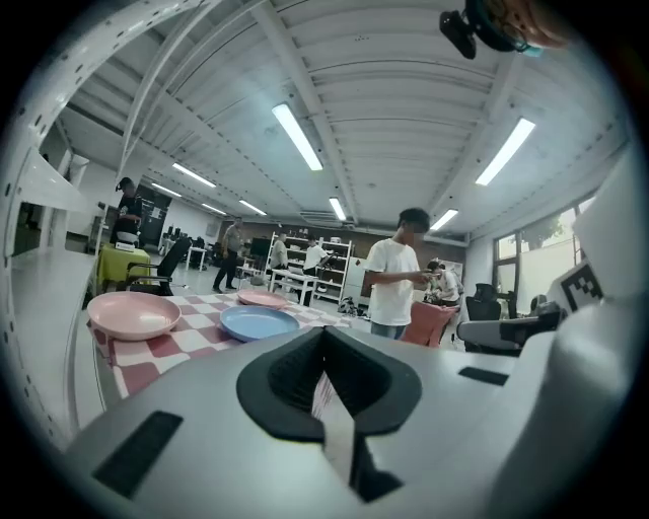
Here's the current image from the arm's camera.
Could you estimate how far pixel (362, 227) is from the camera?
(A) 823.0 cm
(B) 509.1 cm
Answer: (B) 509.1 cm
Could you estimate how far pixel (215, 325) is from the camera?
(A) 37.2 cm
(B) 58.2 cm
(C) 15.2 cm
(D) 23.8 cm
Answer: (A) 37.2 cm
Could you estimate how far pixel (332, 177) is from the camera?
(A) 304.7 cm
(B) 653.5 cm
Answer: (A) 304.7 cm
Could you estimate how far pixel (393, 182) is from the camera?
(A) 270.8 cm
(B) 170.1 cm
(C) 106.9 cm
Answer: (A) 270.8 cm
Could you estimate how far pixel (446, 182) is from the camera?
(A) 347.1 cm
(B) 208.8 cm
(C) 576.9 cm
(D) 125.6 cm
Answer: (B) 208.8 cm
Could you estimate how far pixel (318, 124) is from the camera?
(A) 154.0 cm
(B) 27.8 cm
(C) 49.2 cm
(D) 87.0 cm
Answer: (A) 154.0 cm
